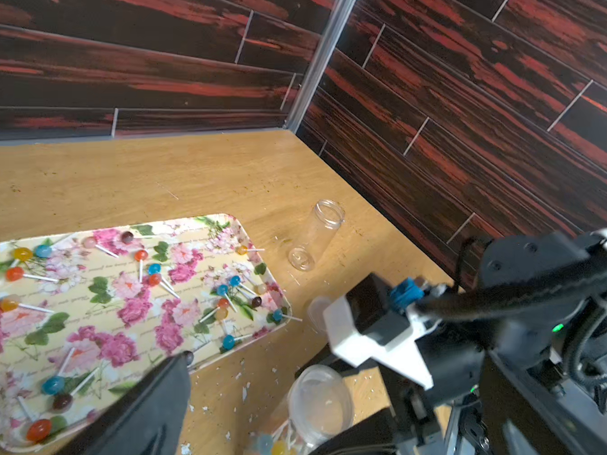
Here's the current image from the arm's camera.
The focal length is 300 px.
How far forward of the tool tip is the flowered tray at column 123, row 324, along the tool axis?
Answer: 7.0 inches.
The flowered tray, left of the hand or right of it?
Answer: Left.
